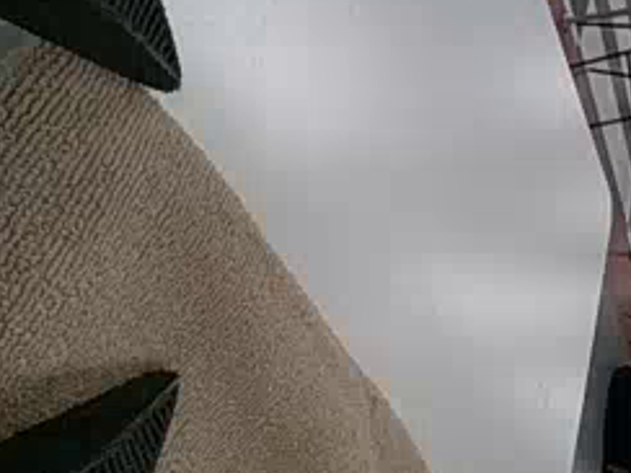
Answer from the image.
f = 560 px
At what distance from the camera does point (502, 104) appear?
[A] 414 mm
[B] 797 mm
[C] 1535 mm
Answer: [A]
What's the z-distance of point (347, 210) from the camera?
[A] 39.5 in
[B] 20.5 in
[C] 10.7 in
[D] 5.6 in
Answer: [C]
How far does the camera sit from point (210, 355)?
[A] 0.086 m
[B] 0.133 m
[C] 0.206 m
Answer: [C]
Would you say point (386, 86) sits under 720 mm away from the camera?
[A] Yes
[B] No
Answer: [A]
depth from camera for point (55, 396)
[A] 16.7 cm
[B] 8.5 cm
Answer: [A]
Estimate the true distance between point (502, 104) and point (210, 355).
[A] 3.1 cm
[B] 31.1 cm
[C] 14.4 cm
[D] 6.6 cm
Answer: [B]
